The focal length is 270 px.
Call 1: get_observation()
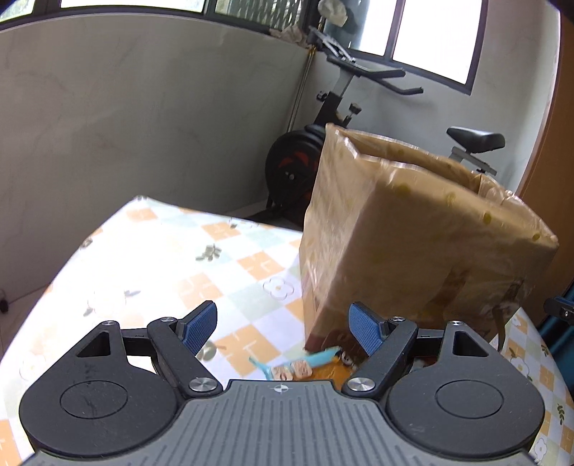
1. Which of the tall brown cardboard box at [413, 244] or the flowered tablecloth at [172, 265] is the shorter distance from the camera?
The tall brown cardboard box
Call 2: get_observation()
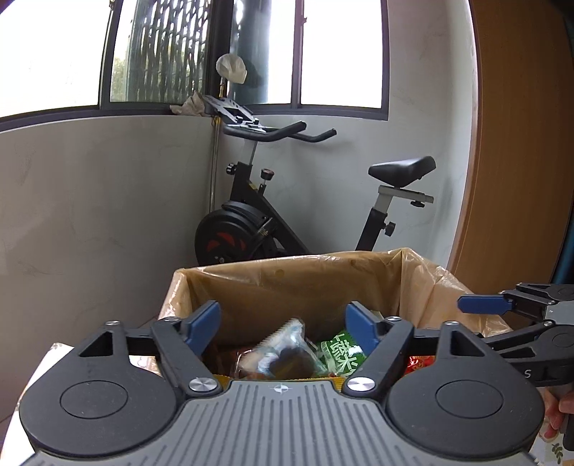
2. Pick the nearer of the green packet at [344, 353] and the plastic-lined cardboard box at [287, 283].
The green packet
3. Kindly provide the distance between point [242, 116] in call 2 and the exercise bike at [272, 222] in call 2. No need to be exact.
About 48 cm
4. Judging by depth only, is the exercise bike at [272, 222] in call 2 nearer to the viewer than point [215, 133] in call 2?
Yes
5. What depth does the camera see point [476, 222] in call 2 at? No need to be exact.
About 50 cm
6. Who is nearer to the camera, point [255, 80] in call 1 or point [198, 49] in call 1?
Point [198, 49] in call 1
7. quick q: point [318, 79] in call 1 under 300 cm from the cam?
Yes
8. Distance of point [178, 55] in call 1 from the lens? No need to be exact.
About 79 cm
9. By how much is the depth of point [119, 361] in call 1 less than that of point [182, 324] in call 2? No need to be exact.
4 cm
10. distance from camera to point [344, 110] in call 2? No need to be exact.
About 121 cm
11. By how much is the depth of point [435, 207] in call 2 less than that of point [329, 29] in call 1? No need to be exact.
25 cm
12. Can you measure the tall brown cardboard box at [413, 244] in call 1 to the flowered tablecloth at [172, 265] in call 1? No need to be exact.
About 30 cm
